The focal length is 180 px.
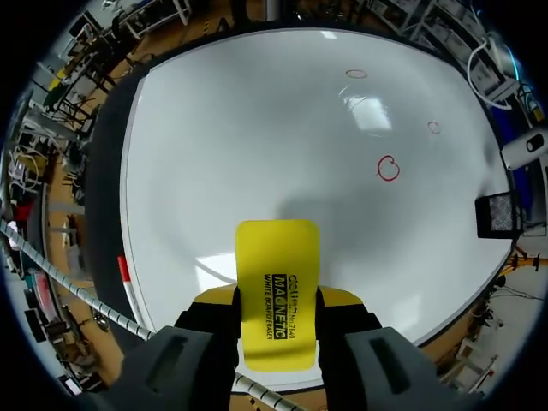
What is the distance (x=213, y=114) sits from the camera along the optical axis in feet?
0.64

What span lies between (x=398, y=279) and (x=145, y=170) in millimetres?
350

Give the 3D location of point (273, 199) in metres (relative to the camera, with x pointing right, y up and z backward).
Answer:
(-0.005, 0.010, -0.182)

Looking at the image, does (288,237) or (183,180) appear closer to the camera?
(288,237)

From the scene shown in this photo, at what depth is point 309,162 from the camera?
0.605 feet

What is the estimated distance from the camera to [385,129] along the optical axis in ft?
0.61

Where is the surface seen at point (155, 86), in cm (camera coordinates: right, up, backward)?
(-22.0, 22.1, -20.9)

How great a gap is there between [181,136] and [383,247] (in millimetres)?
276

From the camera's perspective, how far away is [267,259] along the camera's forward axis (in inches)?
3.73

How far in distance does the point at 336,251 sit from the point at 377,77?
26.9cm

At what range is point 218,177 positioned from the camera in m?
0.19

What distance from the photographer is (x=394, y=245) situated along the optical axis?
173 mm

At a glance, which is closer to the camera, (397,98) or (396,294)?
(396,294)

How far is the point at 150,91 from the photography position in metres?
0.21

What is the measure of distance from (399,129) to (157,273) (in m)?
0.36

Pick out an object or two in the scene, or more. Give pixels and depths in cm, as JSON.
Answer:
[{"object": "yellow eraser", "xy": [277, 265], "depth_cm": 9.4}]

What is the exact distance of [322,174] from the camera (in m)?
0.18
